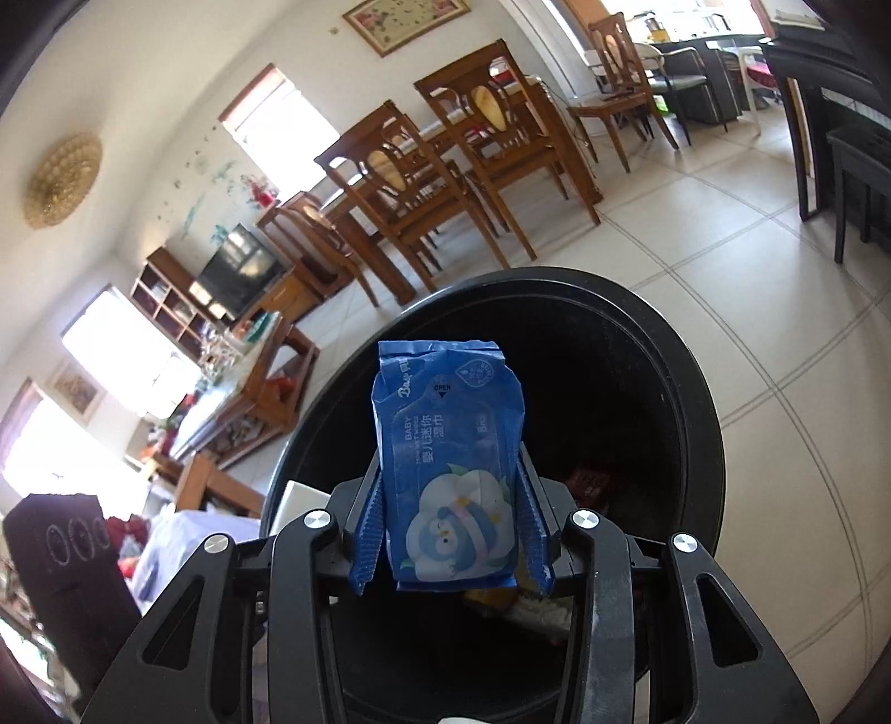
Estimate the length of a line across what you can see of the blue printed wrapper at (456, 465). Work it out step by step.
Physical span ≈ 4.4 cm
Edge pixels: (381, 465), (517, 466)
Span in the image = √((517 − 381)² + (466 − 465)²) = 136 px
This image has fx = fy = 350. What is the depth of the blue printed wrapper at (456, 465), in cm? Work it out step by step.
Depth = focal length × physical span ÷ span in the image = 350 × 4.4 ÷ 136 = 11.3 cm
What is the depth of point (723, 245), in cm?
95.9
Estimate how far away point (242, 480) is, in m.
2.001
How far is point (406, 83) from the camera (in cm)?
233.3
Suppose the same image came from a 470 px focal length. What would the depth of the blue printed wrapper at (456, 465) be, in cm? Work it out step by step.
Depth = focal length × physical span ÷ span in the image = 470 × 4.4 ÷ 136 = 15.2 cm
